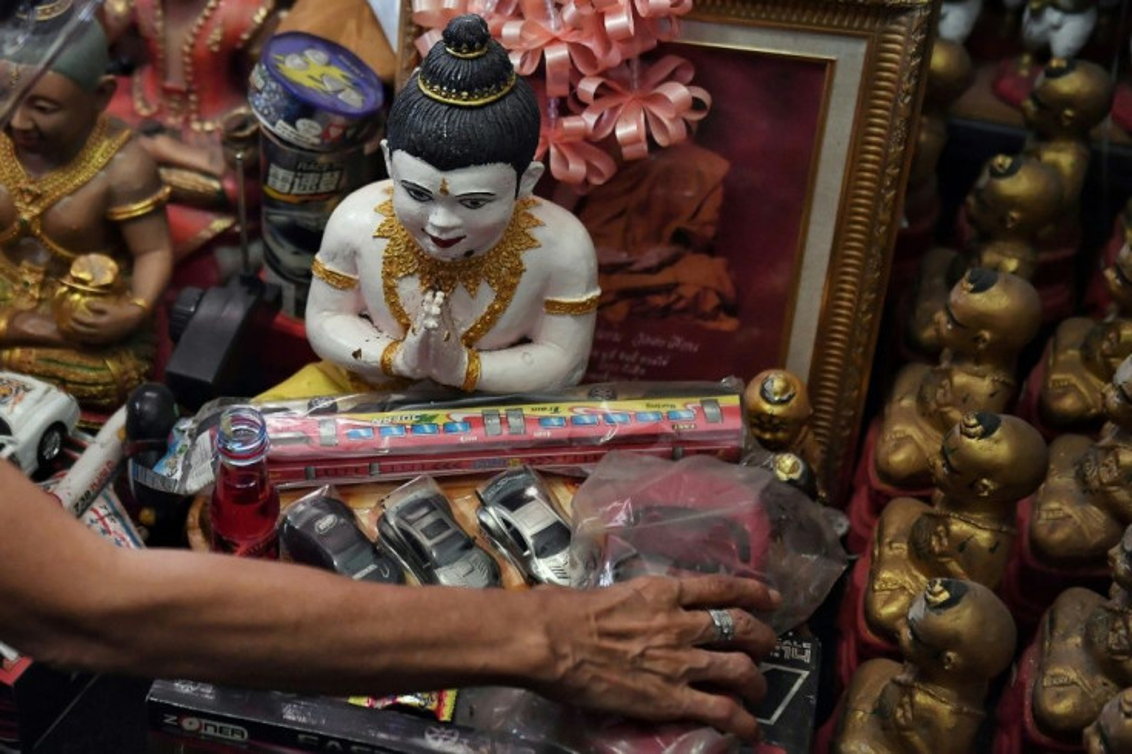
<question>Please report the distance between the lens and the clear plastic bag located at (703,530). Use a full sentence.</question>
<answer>Measured from the camera, the clear plastic bag located at (703,530) is 1.63 metres away.</answer>
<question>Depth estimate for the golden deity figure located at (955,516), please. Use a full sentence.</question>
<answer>The range from the camera to the golden deity figure located at (955,516) is 1.74 metres.</answer>
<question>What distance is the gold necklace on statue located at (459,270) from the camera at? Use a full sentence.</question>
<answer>In camera coordinates, the gold necklace on statue located at (459,270) has a depth of 1.73 metres.</answer>
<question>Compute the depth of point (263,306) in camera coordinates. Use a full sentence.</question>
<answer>From the look of it, point (263,306) is 1.96 metres from the camera.</answer>
